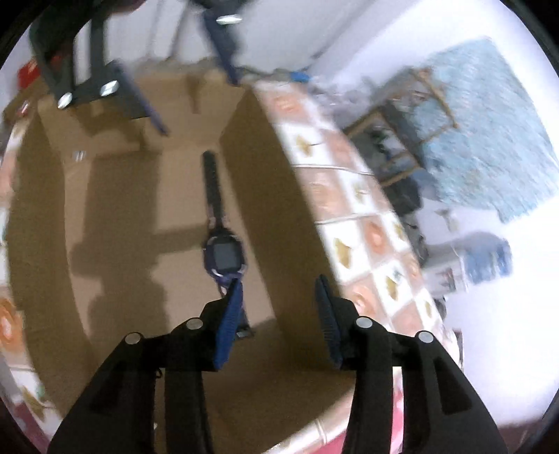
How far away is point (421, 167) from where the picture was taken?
907 mm

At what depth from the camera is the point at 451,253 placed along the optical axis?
121.7cm

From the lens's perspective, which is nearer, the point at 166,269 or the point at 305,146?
the point at 166,269

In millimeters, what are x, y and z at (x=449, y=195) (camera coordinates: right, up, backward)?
(1265, 263, -1189)

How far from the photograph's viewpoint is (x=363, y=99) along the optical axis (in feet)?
4.193

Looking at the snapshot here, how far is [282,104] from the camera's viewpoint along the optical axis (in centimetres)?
38.8

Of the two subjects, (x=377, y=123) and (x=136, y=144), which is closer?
(x=136, y=144)

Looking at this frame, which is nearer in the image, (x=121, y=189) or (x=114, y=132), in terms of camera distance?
(x=114, y=132)

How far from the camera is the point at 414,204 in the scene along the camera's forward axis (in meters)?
1.177

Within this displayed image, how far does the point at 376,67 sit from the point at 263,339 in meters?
1.723

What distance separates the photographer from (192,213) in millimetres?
249

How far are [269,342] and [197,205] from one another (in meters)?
0.187

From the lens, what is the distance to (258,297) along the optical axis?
0.244m

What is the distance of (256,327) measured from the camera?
230mm

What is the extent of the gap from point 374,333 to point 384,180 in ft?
4.202

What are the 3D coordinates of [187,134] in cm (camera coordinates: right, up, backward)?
(-11.3, 12.3, -23.7)

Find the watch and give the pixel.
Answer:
(225,255)

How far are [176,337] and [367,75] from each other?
5.824 feet
